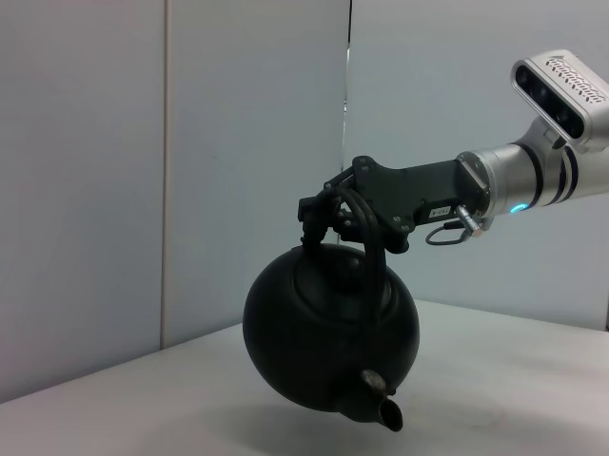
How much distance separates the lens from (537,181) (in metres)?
0.429

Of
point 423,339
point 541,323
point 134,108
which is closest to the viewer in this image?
point 134,108

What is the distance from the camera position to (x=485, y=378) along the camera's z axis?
57.5 cm

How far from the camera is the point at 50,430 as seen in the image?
0.434 m

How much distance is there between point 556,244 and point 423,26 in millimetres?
371

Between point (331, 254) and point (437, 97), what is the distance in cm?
54.2

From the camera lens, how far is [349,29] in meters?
0.932

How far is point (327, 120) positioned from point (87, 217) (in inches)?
18.07

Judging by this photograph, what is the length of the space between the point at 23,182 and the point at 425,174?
1.063 ft

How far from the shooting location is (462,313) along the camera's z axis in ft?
2.718

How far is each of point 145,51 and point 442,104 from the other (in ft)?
1.522

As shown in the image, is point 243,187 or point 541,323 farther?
point 541,323

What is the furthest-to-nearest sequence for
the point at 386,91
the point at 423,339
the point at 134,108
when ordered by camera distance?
the point at 386,91, the point at 423,339, the point at 134,108

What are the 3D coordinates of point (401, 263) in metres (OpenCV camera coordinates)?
(0.163, 0.053, 0.917)

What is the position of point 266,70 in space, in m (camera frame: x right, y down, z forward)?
(-0.040, -0.205, 0.746)

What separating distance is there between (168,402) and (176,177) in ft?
0.802

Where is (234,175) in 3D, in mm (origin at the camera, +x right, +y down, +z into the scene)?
(-78, -68, 709)

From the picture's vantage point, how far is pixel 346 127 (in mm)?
942

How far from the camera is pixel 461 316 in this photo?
32.11 inches

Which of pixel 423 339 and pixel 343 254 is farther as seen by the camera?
pixel 423 339

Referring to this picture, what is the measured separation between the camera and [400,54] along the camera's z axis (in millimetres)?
891

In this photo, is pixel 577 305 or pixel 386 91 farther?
pixel 386 91

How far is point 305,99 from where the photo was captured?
2.734 ft
